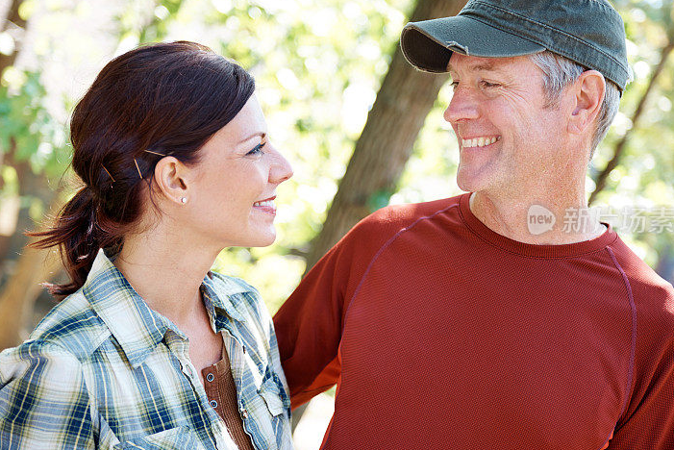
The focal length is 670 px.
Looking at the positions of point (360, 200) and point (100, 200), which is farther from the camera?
point (360, 200)

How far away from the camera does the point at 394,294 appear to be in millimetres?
1826

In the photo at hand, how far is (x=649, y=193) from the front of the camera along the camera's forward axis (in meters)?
4.53

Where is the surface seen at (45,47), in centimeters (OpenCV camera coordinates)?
(-186, -113, 433)

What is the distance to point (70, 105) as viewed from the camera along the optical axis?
133 inches

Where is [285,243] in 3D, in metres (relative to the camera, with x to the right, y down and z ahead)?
(-0.32, 0.12, 4.19)

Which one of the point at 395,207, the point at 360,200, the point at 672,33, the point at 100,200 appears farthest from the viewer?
the point at 672,33

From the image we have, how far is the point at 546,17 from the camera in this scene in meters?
1.68

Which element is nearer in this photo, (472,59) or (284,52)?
(472,59)

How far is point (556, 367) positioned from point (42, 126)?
2.69 metres

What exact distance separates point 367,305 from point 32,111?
2208 mm

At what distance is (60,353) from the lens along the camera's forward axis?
140cm

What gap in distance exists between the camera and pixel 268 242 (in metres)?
1.75

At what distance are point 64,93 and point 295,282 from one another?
166 cm

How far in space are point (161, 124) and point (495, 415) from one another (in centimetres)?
106

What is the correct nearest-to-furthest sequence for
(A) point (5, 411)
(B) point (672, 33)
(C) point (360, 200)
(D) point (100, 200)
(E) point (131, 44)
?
(A) point (5, 411), (D) point (100, 200), (C) point (360, 200), (E) point (131, 44), (B) point (672, 33)

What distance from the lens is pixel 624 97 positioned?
13.8 feet

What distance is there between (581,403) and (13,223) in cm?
903

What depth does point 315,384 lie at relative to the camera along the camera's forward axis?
6.85ft

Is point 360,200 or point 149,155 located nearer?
point 149,155

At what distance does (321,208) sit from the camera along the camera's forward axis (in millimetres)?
3683

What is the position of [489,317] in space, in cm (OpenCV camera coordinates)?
(39, 24, 169)

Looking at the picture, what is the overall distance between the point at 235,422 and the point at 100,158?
736 millimetres
